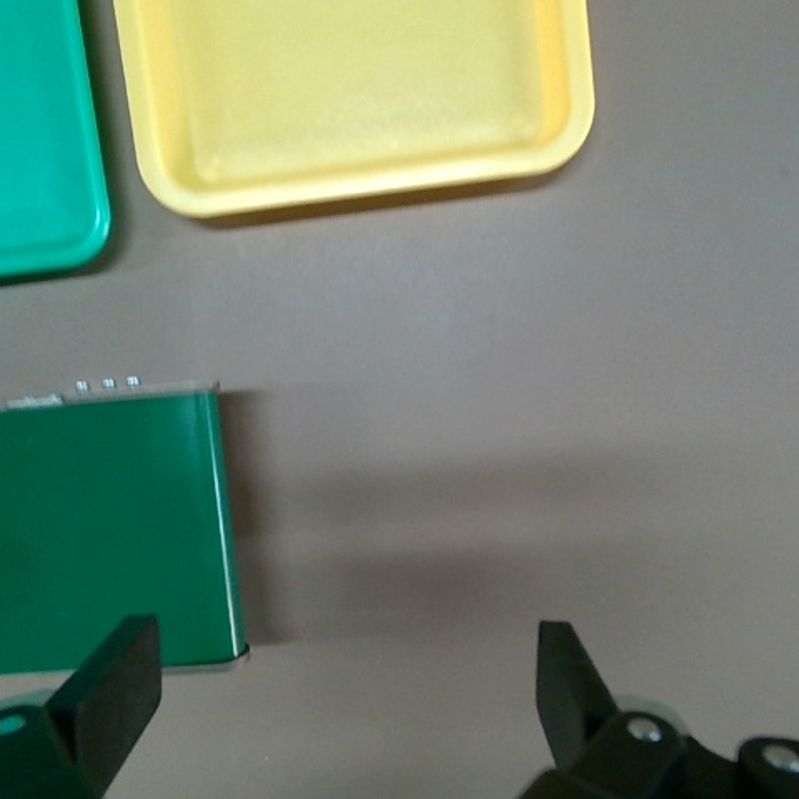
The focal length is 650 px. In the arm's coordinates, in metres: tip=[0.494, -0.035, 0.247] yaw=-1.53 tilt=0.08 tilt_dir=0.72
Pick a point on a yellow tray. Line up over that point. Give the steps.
Yellow tray: at (360, 84)
Spot straight below the gripper: (395, 473)
Error right in the picture ≈ -0.017 m
Error up in the picture ≈ 0.240 m
Picture right, in the arm's axes = (cos(yaw), sin(yaw)) = (cos(-1.53), sin(-1.53)) = (0.041, -0.999)
Picture up, in the arm's axes = (-sin(yaw), cos(yaw)) = (0.999, 0.041)
Move = error right · picture right + error up · picture up = -0.017 · (0.041, -0.999) + 0.240 · (0.999, 0.041) = (0.239, 0.027) m
New position = tip + move = (0.494, -0.035) + (0.239, 0.027) = (0.733, -0.008) m
Distance to move = √(0.239² + 0.027²) = 0.241 m
Lined up before the move (within 0.02 m)? 0.241 ≥ 0.02, so no
